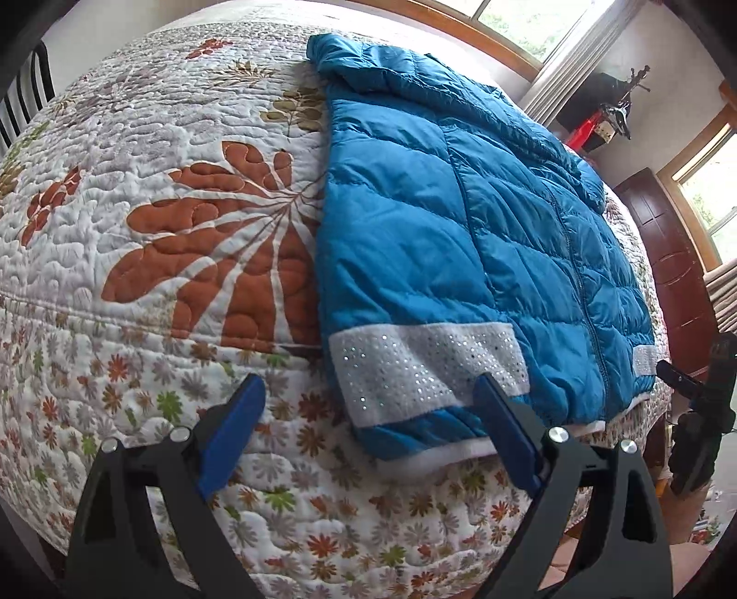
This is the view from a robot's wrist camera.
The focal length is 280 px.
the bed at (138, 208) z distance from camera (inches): 4.4
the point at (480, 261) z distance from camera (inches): 5.8
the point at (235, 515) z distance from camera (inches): 3.0
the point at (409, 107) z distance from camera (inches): 8.3
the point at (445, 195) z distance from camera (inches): 6.3
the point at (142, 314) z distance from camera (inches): 3.7
